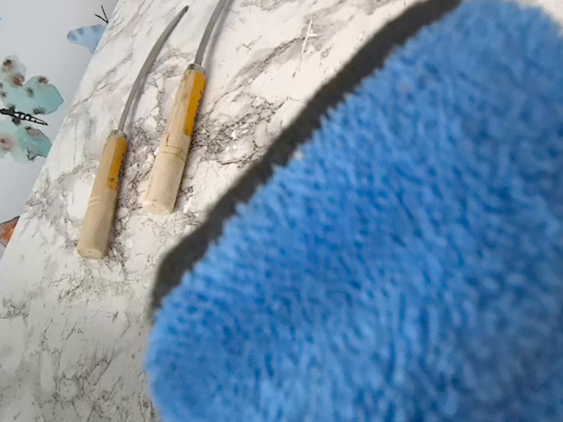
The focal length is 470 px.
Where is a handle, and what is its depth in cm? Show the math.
Location: (169, 165)
Opposite edges: (155, 214), (195, 65)
Size in pixels = sqrt((195 - 155)**2 + (214 - 65)**2) = 154 px
Real size ~ 13.3 cm
Depth = focal length * real size / size in pixels = 470 * 13.3 / 154 = 40.6 cm
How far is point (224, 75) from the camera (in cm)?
42.2
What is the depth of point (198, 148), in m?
0.400
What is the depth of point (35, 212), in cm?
61.3
